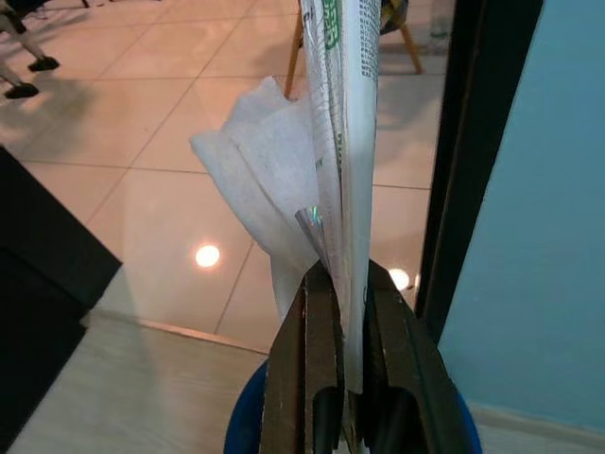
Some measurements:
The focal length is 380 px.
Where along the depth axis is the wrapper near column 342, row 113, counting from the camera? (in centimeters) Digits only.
7

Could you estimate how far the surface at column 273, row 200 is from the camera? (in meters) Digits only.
0.12

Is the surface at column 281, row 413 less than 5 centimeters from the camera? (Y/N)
N.

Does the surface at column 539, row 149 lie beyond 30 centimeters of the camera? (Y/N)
N.

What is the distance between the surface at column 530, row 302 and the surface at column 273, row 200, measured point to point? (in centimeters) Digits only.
33

